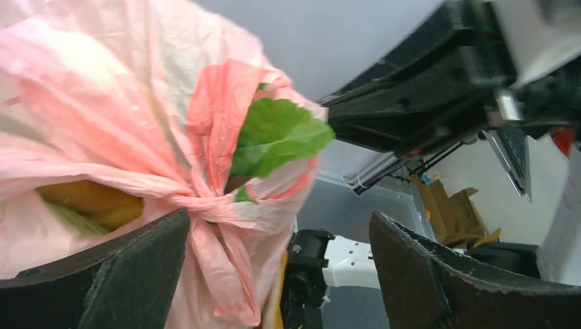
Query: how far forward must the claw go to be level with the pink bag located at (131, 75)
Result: 4.3 centimetres
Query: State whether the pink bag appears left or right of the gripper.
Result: Left
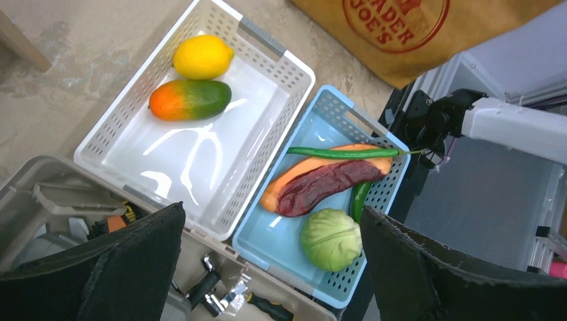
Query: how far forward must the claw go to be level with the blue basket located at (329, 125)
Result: 33.9 centimetres
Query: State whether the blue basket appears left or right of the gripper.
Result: Right
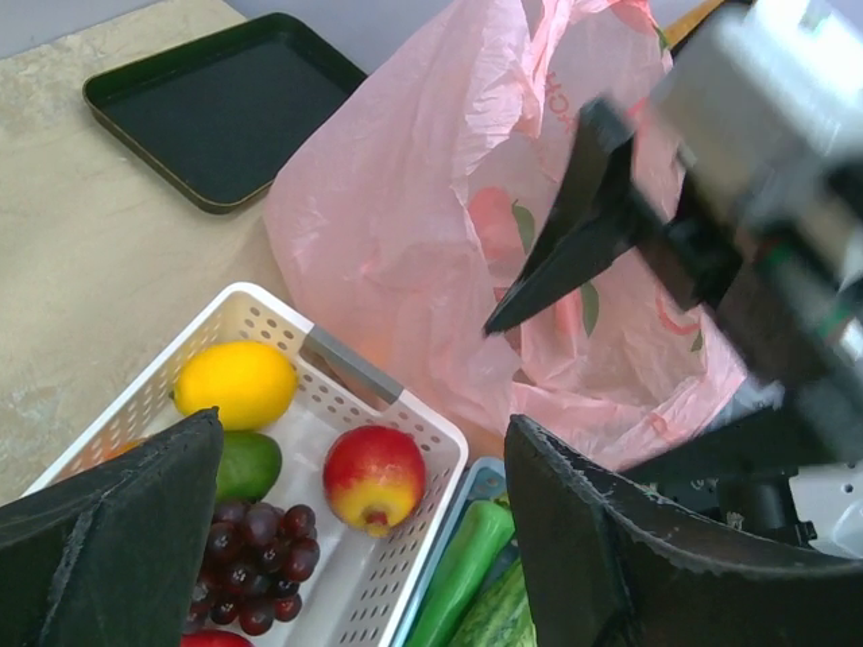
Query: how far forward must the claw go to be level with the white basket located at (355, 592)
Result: 5.2 centimetres
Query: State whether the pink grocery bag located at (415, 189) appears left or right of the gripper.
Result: Right
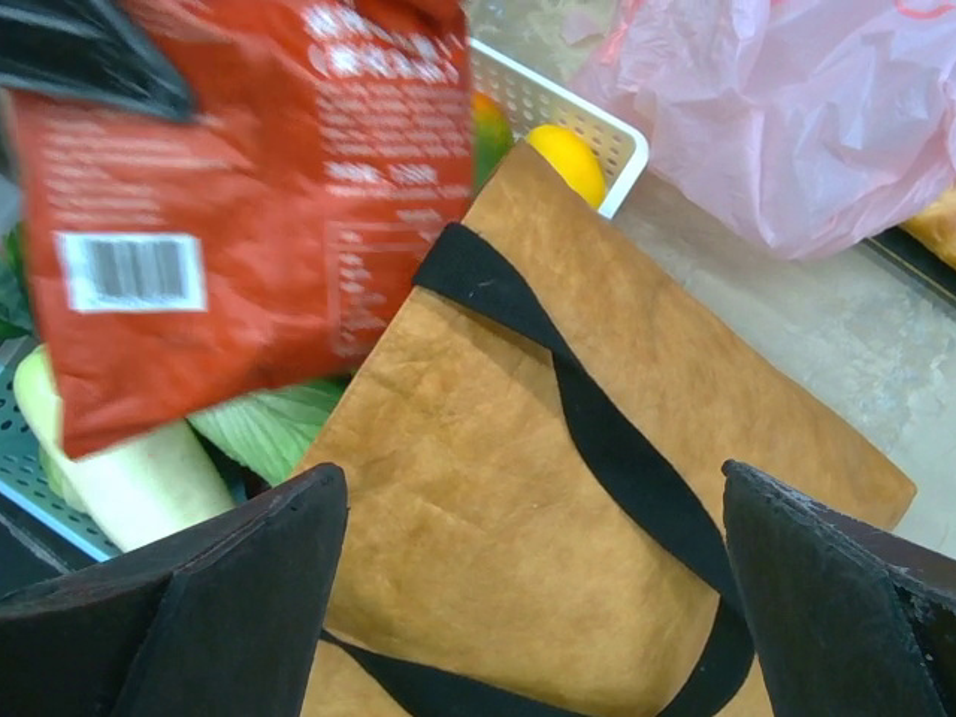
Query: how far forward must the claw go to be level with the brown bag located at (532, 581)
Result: 5.8 centimetres
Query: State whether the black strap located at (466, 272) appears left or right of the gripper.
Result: Left
